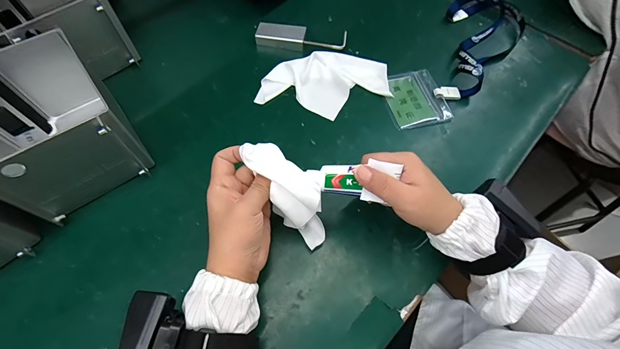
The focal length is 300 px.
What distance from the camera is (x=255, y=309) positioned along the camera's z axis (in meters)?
0.272

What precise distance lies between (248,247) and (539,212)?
4.205 ft

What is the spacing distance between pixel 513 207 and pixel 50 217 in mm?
496

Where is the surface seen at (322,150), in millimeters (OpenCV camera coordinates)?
(17, -31, 397)

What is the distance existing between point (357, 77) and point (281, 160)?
0.235 m

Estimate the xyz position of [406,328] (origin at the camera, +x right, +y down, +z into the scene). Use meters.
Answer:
(0.148, 0.238, 0.468)

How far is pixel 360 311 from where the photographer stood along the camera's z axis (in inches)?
11.98

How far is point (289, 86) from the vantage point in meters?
0.443

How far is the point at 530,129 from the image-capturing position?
41.7 cm

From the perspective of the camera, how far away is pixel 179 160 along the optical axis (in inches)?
15.01

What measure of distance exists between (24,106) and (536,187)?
4.565 feet

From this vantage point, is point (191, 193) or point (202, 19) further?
point (202, 19)

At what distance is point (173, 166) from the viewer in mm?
378

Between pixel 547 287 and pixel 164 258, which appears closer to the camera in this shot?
pixel 547 287

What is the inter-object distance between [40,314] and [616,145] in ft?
3.320

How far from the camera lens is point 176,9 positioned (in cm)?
52.3

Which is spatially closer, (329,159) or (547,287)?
(547,287)

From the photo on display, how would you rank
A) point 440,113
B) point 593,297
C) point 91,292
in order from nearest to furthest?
point 593,297 < point 91,292 < point 440,113

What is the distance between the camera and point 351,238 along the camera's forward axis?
34.5 cm

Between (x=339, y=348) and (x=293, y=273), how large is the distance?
3.30 inches

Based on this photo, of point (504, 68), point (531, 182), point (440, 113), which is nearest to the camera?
point (440, 113)

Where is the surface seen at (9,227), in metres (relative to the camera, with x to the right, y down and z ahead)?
(-0.298, 0.053, 0.301)

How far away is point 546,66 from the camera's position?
1.574ft
